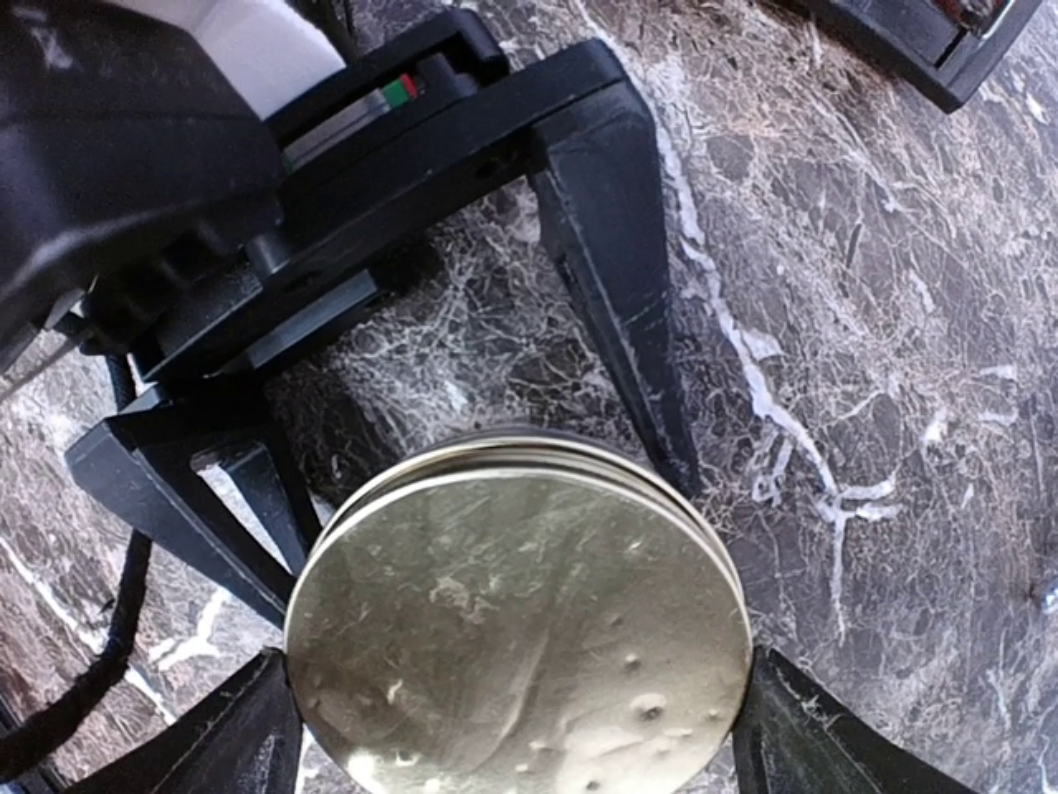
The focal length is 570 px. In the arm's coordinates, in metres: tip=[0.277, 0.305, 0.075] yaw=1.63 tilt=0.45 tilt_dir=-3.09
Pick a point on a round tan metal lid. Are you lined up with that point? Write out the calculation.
Round tan metal lid: at (505, 629)
Spot straight below the gripper: (515, 685)
Offset right in the picture ≈ -0.002 m
Offset up in the picture ≈ 0.014 m
Picture right, in the arm's axes = (cos(yaw), sin(yaw)) = (cos(1.63), sin(1.63)) = (-0.059, 0.998)
Picture up, in the arm's axes = (-sin(yaw), cos(yaw)) = (-0.998, -0.059)
Move = offset right * picture right + offset up * picture up = -0.002 * (-0.059, 0.998) + 0.014 * (-0.998, -0.059) = (-0.014, -0.003) m
Goal = tip + move = (0.277, 0.305) + (-0.014, -0.003) = (0.263, 0.302) m
Length of the move = sqrt((-0.014)^2 + (-0.003)^2) = 0.014 m
Lined up (within 0.02 m)? 0.014 < 0.02, so yes
